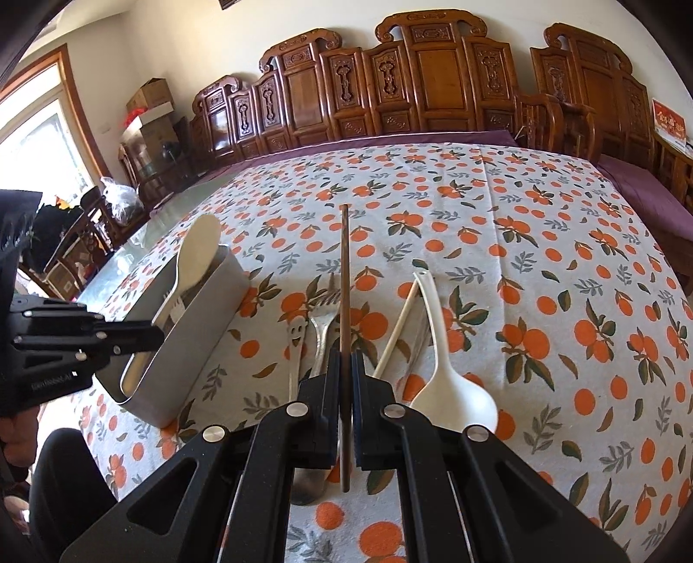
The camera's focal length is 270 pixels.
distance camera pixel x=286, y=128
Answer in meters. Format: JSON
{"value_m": 1.281}
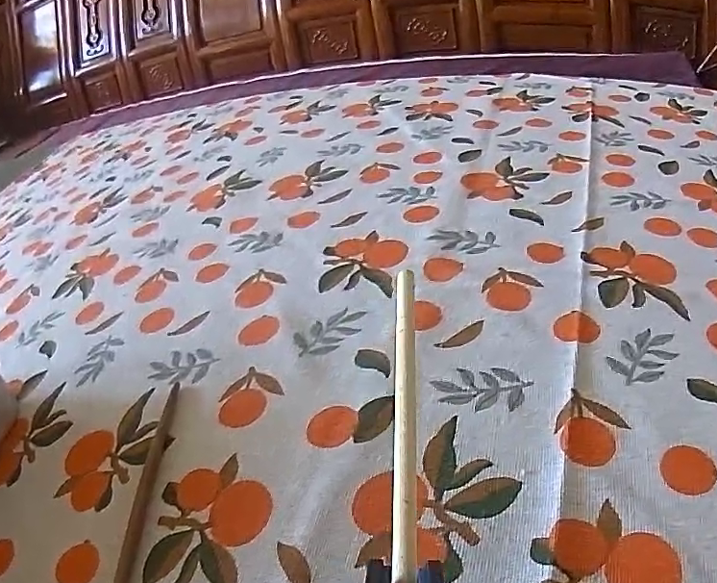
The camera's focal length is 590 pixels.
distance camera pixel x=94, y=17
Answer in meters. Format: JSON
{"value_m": 1.460}
